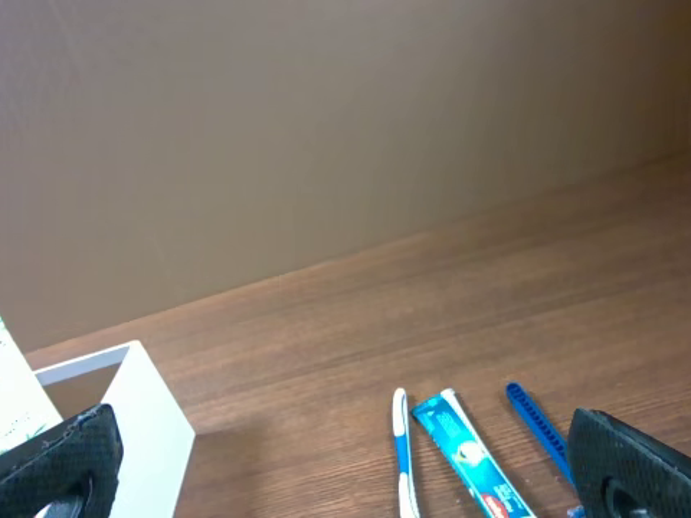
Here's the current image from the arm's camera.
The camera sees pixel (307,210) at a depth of 604 millimeters.
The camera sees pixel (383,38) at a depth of 525 millimeters.
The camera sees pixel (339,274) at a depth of 585 millimeters.
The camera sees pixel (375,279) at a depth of 542 millimeters.
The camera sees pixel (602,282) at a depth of 409 millimeters.
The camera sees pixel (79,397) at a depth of 365 millimeters.
